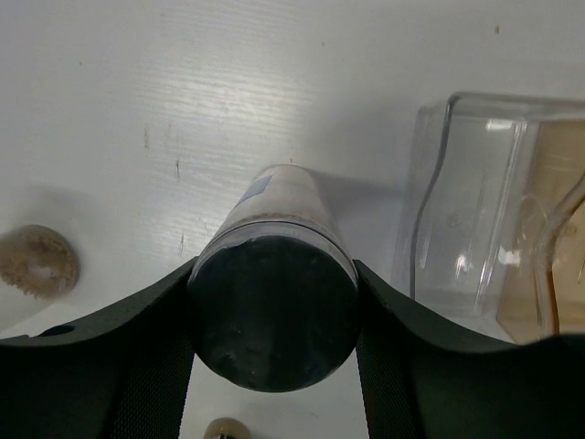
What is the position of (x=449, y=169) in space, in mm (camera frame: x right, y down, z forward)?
(106, -35, 239)

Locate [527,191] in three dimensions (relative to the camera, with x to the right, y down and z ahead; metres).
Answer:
(0.160, -0.020, 0.239)

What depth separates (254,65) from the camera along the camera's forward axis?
22.9cm

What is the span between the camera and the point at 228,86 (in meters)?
0.234

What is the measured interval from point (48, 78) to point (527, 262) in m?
0.357

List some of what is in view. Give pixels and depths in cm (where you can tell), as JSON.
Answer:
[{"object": "clear blue-labelled bottle", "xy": [273, 274]}, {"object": "clear tray", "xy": [467, 219]}, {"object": "pale round cap", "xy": [36, 261], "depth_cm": 27.0}]

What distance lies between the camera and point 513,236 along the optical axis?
0.813 feet

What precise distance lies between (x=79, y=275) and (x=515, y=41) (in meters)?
0.345

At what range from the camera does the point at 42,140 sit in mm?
252

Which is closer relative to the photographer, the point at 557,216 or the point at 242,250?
the point at 242,250

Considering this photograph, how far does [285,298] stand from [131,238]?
203 millimetres

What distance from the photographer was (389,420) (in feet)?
0.282

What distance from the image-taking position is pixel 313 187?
0.223 meters

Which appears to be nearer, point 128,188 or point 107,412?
point 107,412

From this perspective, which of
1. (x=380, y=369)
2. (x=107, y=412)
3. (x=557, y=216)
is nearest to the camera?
(x=107, y=412)

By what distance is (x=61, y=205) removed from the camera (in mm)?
264

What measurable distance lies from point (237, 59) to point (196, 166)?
0.249 feet

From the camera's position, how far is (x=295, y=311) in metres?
0.105
